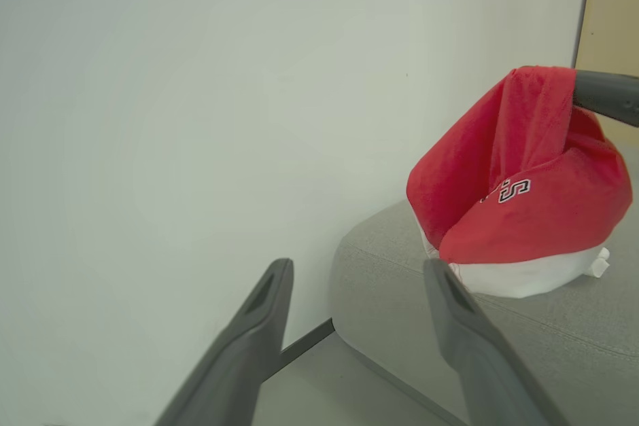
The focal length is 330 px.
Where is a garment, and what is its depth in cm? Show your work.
Location: (521, 185)
Opposite edges: (472, 107), (567, 282)
Apparent span = √((567 - 472)² + (282 - 107)²) = 199 px
Real span ≈ 14.8 cm
Distance from the camera = focal length × real span / apparent span = 330 × 14.8 / 199 = 24.5 cm
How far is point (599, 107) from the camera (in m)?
0.21
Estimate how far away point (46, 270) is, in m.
0.41
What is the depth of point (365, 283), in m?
0.57
